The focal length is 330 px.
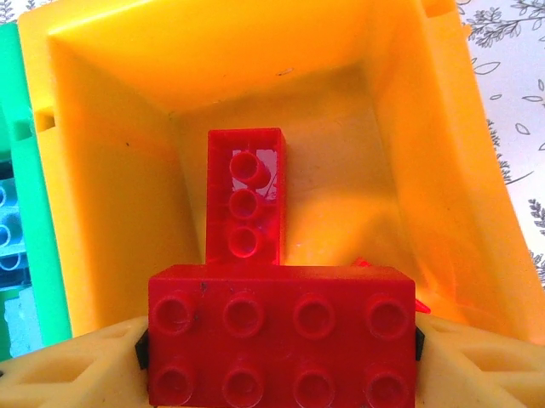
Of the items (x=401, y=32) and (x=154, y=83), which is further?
(x=154, y=83)

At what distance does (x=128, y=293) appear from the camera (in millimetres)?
105

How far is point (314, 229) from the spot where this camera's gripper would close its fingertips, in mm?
72

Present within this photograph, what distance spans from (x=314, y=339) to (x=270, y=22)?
0.103 metres

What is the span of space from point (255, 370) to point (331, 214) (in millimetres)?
96

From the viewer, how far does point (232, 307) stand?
7.4 centimetres

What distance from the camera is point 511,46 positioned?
0.149 m

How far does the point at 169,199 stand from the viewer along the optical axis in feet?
0.483

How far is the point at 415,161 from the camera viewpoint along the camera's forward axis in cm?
11.5

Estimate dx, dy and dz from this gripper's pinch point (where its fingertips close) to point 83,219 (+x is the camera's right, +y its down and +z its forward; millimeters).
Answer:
(-56, -31, 2)

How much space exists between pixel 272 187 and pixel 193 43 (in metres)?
0.063

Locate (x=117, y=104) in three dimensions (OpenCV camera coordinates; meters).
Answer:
(-0.059, -0.037, 0.124)

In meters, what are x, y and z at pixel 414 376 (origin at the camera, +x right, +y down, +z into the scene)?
(0.031, 0.039, 0.074)

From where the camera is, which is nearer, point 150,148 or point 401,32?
point 401,32

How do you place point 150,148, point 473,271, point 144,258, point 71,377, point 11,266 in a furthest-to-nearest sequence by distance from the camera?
point 11,266 > point 150,148 > point 144,258 > point 473,271 > point 71,377

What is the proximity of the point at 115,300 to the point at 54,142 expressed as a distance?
1.96 inches

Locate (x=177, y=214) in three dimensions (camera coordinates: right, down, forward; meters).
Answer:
(-0.044, 0.005, 0.151)

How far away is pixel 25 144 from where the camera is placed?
99mm

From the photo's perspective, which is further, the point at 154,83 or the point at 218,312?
the point at 154,83

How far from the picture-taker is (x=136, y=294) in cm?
10.9

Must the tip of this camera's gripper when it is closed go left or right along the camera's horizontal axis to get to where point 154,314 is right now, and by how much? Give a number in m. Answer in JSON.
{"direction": "left", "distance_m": 0.029}

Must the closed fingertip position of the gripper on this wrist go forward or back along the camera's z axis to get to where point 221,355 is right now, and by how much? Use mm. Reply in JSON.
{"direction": "back", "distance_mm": 19}

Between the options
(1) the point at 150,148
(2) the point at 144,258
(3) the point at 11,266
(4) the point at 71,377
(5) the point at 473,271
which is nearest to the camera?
(4) the point at 71,377

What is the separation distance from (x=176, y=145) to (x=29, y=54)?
74 mm

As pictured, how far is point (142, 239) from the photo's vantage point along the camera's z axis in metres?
0.120

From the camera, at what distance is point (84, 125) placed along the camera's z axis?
4.09 inches

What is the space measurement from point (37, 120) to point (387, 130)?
0.126m
